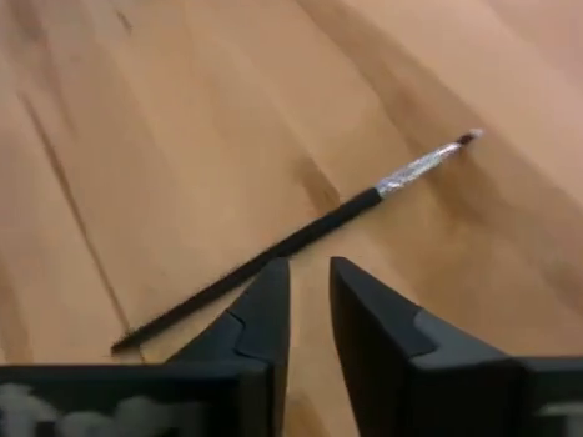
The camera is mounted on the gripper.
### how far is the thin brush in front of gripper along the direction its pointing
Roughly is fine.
About 1 inch along the axis.

